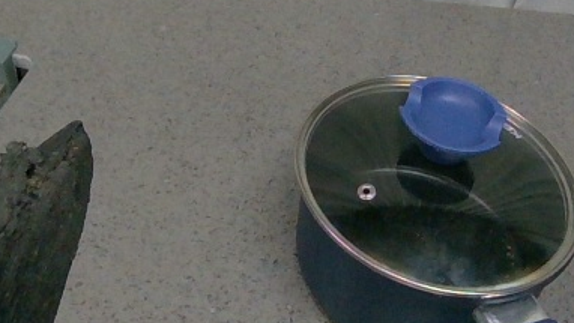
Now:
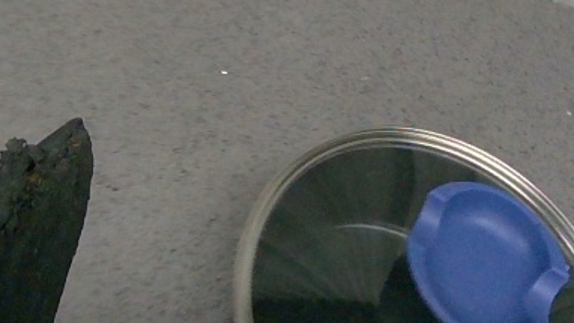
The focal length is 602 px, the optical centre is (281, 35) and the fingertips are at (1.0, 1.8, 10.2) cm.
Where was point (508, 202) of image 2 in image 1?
[463, 84]
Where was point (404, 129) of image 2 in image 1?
[397, 77]
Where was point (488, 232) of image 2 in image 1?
[453, 103]
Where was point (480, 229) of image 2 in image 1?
[448, 102]
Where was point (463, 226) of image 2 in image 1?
[437, 101]
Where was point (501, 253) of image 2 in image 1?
[463, 112]
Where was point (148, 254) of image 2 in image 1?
[227, 206]
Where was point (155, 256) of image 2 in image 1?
[233, 206]
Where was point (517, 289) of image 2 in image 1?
[477, 129]
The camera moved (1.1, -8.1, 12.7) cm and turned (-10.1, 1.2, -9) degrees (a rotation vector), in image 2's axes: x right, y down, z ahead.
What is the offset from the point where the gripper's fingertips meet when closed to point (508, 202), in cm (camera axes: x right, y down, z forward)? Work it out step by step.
Same point in image 1: (463, 84)
Lens distortion: small
Corrected for the turn = (463, 84) rotated by (10.1, -1.2, 9) degrees = (447, 5)
Shift in y = 5 - 202 = -197 px
Pixels from centre = 5 - 35 = -30 px
Depth = (focal length × move down - pixels from centre × move ahead) / shift = (602 × (-8.1) - (-30) × 12.7) / (-197) = (-4876.2 - (-381)) / (-197) = -4495.2 / (-197) = 22.8 cm
Right of the camera = (x - centre x) × depth / focal length = (508 - 281) × 22.8 / 602 = 8.6 cm
Down from the camera = (y - centre y) × depth / focal length = (202 - 35) × 22.8 / 602 = 6.3 cm
Offset = (right, down, depth) - fingertips = (8.6, 6.3, 22.8) - (1.0, 1.8, 10.2) = (7.6, 4.5, 12.6) cm
Would closing now pinch that exact spot? no
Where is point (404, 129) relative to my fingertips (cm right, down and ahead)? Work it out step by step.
Same point in image 1: (397, 77)
Lens distortion: small
Corrected for the turn = (397, 77) rotated by (10.1, -1.2, 9) degrees = (384, -12)
Shift in y = -12 - 129 = -141 px
Pixels from centre = -12 - 35 = -47 px
Depth = (focal length × move down - pixels from centre × move ahead) / shift = (602 × (-8.1) - (-47) × 12.7) / (-141) = (-4876.2 - (-596.9)) / (-141) = -4279.3 / (-141) = 30.3 cm
Right of the camera = (x - centre x) × depth / focal length = (404 - 281) × 30.3 / 602 = 6.2 cm
Down from the camera = (y - centre y) × depth / focal length = (129 - 35) × 30.3 / 602 = 4.7 cm
Offset = (right, down, depth) - fingertips = (6.2, 4.7, 30.3) - (1.0, 1.8, 10.2) = (5.2, 2.9, 20.1) cm
Would closing now pinch that exact spot? no
